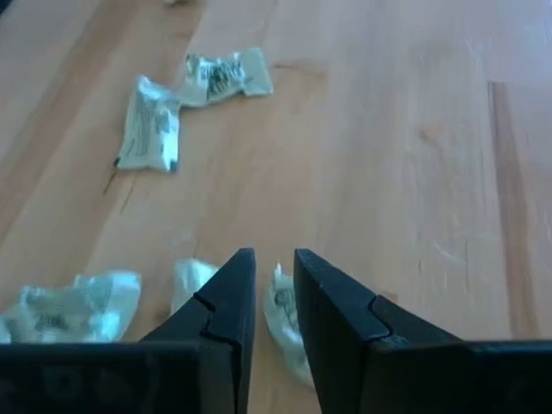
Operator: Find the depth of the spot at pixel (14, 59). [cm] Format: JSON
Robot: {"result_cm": 22.1}
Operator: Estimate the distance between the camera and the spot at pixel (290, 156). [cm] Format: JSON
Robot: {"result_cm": 19.0}
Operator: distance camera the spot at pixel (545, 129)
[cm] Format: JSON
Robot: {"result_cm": 20.3}
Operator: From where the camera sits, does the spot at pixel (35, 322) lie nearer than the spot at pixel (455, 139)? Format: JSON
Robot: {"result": true}
